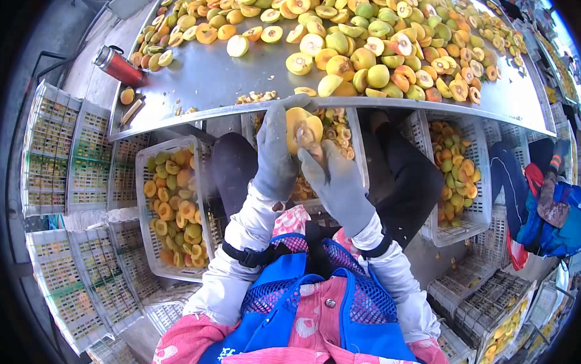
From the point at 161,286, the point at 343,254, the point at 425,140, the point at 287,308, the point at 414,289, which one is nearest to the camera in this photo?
the point at 287,308

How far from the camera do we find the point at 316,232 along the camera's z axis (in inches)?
16.10

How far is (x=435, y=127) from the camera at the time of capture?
682mm

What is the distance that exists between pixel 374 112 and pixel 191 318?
2.733ft

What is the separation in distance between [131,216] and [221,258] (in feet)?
3.763

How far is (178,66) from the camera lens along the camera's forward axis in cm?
49.5

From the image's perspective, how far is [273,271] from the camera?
29.4 centimetres

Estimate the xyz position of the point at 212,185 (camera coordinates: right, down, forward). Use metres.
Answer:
(-0.278, 0.013, 0.664)

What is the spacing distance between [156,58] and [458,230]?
1.325 meters

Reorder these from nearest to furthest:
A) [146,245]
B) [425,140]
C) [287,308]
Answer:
1. [287,308]
2. [425,140]
3. [146,245]

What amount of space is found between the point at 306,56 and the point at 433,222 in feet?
2.109

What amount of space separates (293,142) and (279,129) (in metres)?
0.034

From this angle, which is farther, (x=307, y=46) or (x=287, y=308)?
(x=307, y=46)

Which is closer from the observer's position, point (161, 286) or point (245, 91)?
point (245, 91)

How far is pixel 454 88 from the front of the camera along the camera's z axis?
375 millimetres

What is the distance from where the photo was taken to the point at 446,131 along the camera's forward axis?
26.07 inches

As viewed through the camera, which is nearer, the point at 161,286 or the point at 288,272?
the point at 288,272

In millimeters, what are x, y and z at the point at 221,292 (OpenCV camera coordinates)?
(-107, 168, 255)

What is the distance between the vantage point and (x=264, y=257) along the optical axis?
0.335m

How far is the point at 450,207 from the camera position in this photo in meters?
0.611

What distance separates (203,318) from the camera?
20.0cm

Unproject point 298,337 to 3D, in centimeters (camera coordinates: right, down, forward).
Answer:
(0.6, 17.0, 16.7)

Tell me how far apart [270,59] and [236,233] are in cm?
44.5
